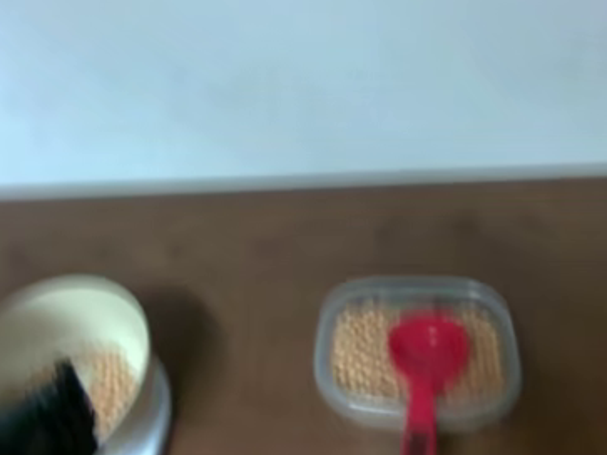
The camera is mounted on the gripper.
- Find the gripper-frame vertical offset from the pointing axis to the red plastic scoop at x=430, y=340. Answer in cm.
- down 21.7 cm
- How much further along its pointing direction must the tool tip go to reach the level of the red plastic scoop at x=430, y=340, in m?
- 0.292 m
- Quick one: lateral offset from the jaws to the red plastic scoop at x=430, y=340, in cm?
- right 7.2 cm
